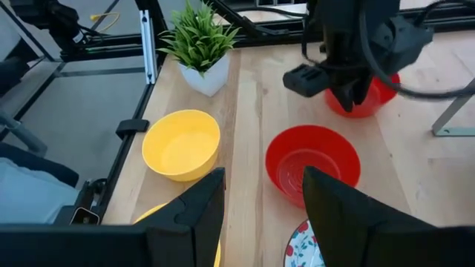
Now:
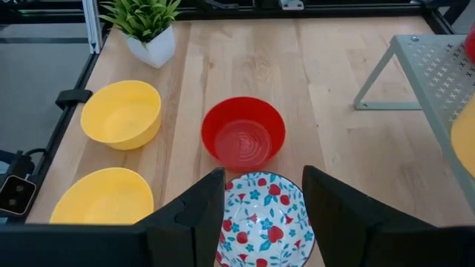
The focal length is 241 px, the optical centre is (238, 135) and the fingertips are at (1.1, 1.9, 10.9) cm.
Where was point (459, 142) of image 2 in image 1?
out of view
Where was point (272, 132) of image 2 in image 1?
[341, 162]
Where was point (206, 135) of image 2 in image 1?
[269, 166]
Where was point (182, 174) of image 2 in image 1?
[244, 209]
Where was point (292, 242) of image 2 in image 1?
out of view
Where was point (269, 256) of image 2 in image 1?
out of view
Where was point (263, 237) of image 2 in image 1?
out of view
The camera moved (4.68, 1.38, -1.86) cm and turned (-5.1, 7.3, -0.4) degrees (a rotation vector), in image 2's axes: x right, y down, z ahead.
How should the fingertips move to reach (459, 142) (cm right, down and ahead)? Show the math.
In image 1: out of view, so can't triangulate
Depth by eye ≈ 20.3 cm
Right of the camera ≈ 18.8 cm
Down from the camera ≈ 0.6 cm
From the fingertips = (right, down, depth) − fingertips = (18.8, 0.6, 20.3) − (1.1, 1.9, 10.9) = (17.7, -1.3, 9.4) cm
Is that point where the fingertips would close? no
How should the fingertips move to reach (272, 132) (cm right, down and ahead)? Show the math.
In image 1: (341, 162)
Lens distortion: small
With the camera's turn undone = (341, 162) rotated by (5.1, -7.3, 0.4) degrees = (306, 140)
Shift in x = 306 − 272 = 34 px
Pixels from centre = 306 − 238 = 68 px
Depth = (focal length × move right − pixels from centre × move ahead) ÷ shift = (241 × 4.68 − 68 × (-1.86)) ÷ 34 = (1127.88 − (-126.48)) ÷ 34 = 1254.36 ÷ 34 = 36.9 cm
Right of the camera = (x − centre x) × depth ÷ focal length = (272 − 238) × 36.9 ÷ 241 = 5.2 cm
Down from the camera = (y − centre y) × depth ÷ focal length = (132 − 135) × 36.9 ÷ 241 = -0.5 cm
From the fingertips = (right, down, depth) − fingertips = (5.2, -0.5, 36.9) − (1.1, 1.9, 10.9) = (4.1, -2.4, 26.0) cm
Is that point where the fingertips would close? no
